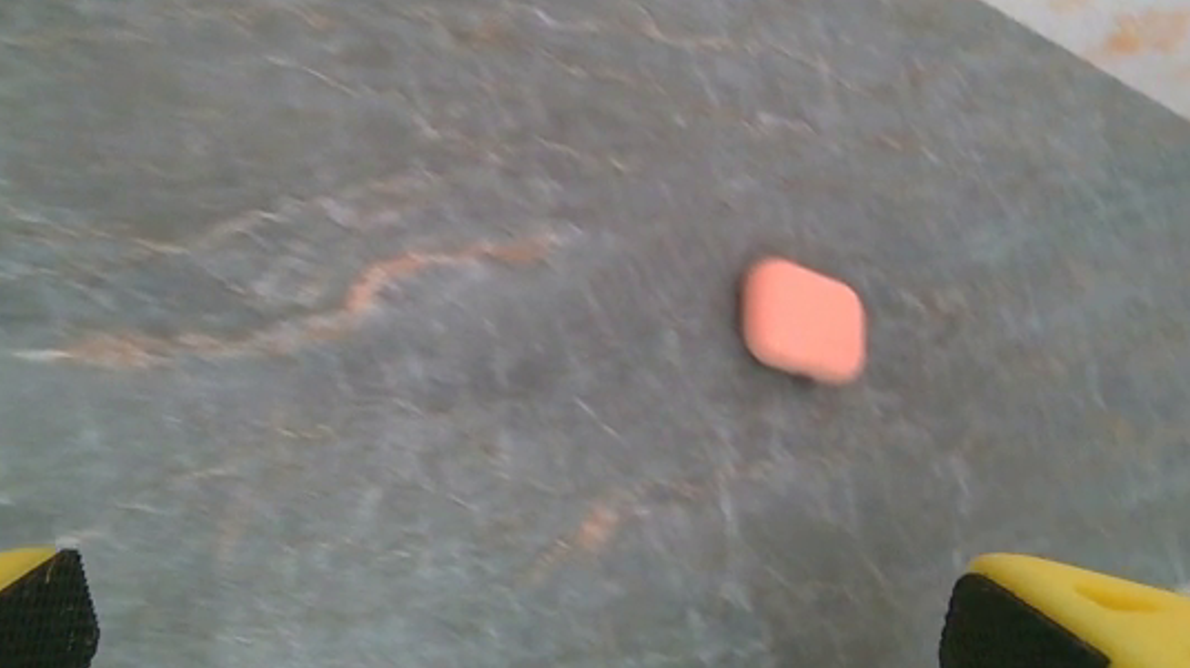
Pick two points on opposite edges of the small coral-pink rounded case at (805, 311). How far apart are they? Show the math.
Physical span ≈ 4.5 cm
Edges: (785, 372), (818, 273)
Span in pixels = √((818 − 785)² + (372 − 273)²) = 104 px
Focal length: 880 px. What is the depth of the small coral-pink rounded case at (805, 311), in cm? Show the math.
Distance = focal length × physical span / span in pixels = 880 × 4.5 / 104 = 38.1 cm
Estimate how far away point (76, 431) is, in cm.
23.0
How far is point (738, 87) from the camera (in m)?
0.403
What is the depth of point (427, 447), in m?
0.278
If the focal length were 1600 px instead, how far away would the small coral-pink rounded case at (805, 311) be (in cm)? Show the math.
Distance = focal length × physical span / span in pixels = 1600 × 4.5 / 104 = 69.2 cm
